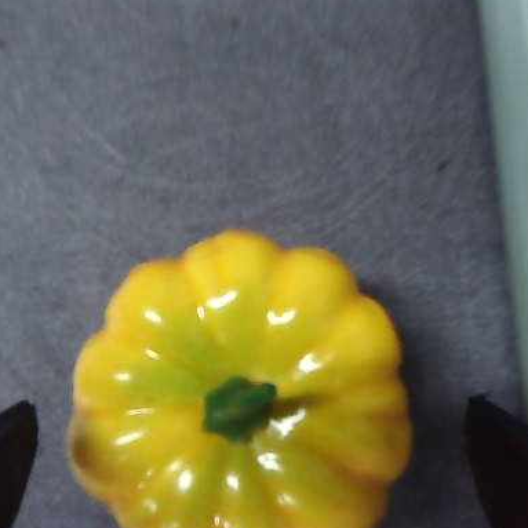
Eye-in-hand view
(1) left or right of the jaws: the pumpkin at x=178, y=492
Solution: Left
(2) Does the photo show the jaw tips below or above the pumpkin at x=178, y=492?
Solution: Above
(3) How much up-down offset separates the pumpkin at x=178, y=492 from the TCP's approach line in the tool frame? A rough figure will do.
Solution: 10 millimeters down
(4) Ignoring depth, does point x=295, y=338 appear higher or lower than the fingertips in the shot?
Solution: Higher
